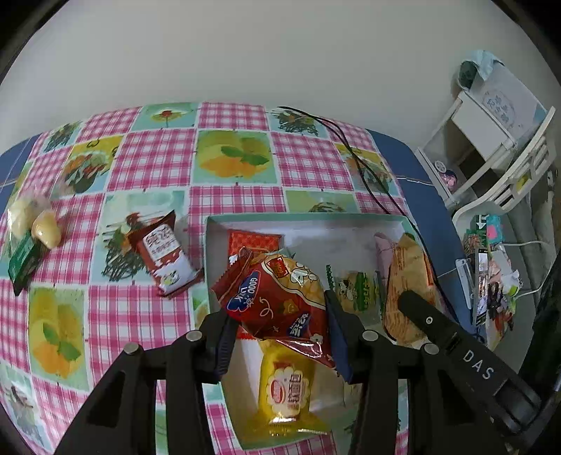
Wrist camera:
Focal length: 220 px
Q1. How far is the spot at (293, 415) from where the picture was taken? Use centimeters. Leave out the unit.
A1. 12.5

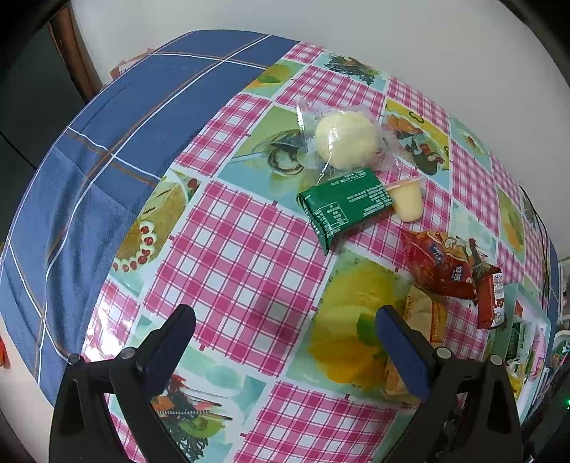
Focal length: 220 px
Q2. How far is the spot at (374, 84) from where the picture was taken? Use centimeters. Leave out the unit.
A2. 24.9

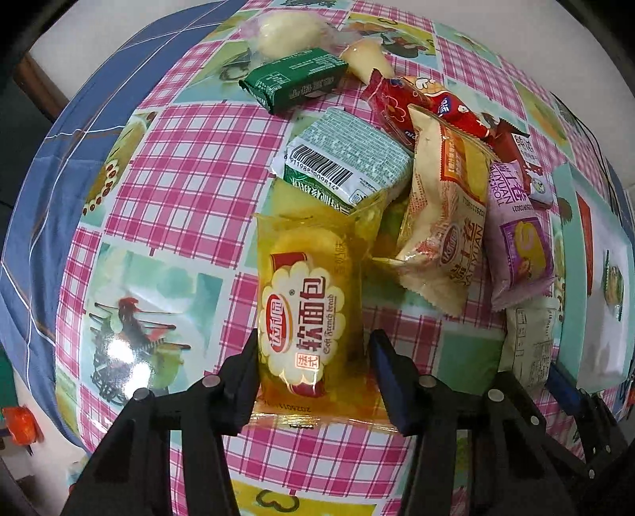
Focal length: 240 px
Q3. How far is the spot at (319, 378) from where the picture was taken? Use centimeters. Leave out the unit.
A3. 8.4

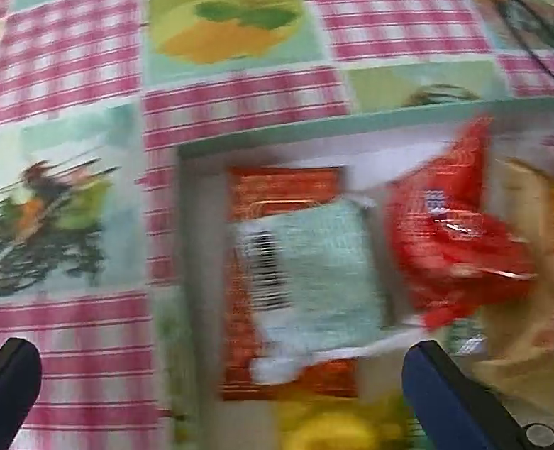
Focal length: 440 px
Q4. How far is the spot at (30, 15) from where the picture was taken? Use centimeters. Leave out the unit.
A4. 28.9

